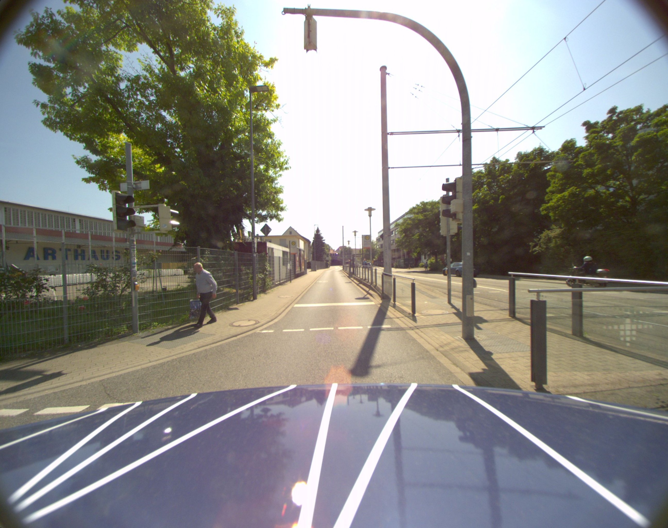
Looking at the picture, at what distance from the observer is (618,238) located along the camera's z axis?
524 inches

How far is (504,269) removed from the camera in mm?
25133

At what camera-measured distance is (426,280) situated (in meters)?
16.6

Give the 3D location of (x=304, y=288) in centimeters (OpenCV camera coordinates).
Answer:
(-205, 147, 1572)

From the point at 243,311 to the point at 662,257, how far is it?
20.5m

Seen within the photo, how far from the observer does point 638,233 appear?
1223 centimetres

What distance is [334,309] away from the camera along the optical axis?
28.2ft

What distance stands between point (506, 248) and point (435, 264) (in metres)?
13.3

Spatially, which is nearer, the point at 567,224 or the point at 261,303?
the point at 261,303

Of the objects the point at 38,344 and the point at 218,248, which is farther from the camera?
the point at 218,248

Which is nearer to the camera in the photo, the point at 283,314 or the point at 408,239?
the point at 283,314

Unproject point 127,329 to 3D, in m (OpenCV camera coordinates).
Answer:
(-4.86, 1.47, 5.48)

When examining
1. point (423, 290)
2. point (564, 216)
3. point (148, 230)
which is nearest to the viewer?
point (423, 290)

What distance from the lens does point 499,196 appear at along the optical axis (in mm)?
28588

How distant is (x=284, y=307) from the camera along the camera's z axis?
9065 millimetres

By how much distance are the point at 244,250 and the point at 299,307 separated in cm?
788

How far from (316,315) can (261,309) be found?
91.1 inches

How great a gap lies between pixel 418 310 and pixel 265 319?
15.9 ft

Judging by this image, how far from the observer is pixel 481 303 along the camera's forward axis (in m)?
7.68

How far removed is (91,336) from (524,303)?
1157cm

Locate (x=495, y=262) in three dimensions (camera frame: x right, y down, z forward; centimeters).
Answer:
(1718, -47, 2512)

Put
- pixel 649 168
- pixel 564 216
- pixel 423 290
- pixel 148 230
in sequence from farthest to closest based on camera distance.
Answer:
pixel 148 230, pixel 564 216, pixel 649 168, pixel 423 290

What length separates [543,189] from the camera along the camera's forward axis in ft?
73.5
